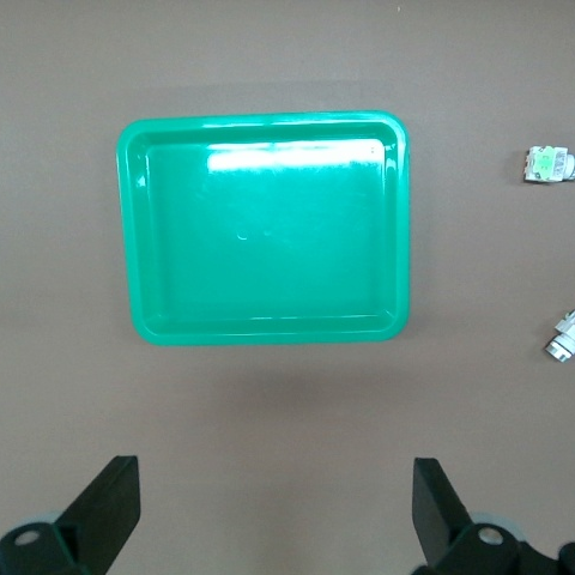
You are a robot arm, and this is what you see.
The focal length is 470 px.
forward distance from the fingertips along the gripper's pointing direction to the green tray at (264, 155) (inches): 15.9
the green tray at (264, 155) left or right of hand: left
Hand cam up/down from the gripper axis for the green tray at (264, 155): up
